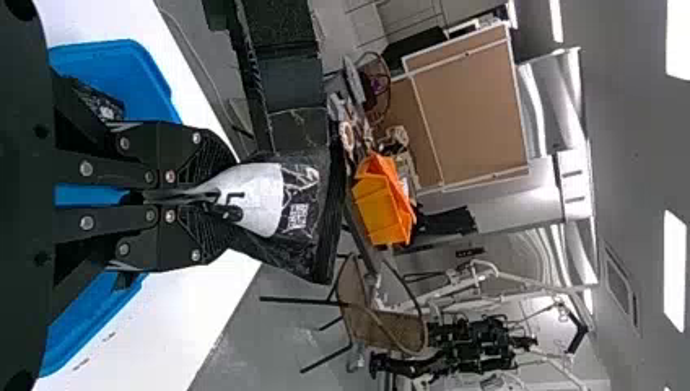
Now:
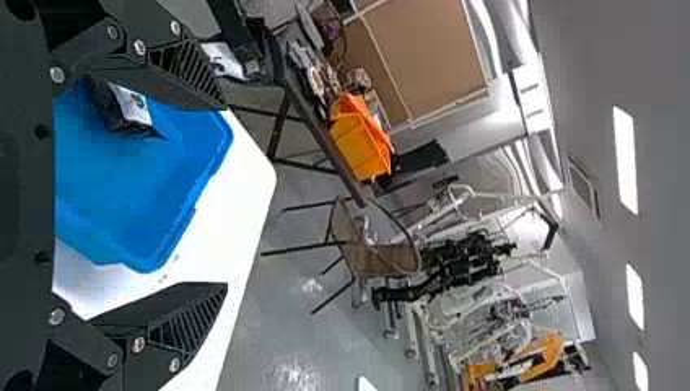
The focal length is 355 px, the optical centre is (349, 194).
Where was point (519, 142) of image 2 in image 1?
[555, 226]
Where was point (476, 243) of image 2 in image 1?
[491, 329]
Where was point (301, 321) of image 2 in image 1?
[287, 379]
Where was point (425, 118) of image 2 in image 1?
[458, 185]
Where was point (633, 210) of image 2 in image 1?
[678, 326]
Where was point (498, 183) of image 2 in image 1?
[526, 262]
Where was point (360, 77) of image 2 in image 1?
[399, 134]
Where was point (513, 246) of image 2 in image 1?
[533, 341]
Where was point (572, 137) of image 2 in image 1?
[613, 232]
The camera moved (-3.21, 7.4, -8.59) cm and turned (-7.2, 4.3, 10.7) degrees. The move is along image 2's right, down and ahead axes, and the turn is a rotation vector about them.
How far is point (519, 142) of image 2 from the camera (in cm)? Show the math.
Match in image 1: (555, 226)
Lens distortion: small
With the camera's turn undone = (555, 226) rotated by (7.2, -4.3, -10.7) degrees = (520, 146)
Parallax in y = 146 - 142 = 4 px, too small to triangulate
Estimated depth ~ 490.7 cm
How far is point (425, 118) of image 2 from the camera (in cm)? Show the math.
Match in image 1: (458, 185)
Lens distortion: small
With the camera's turn undone = (458, 185) rotated by (7.2, -4.3, -10.7) degrees = (423, 123)
Parallax in y = 123 - 118 = 5 px, too small to triangulate
Estimated depth ~ 372.7 cm
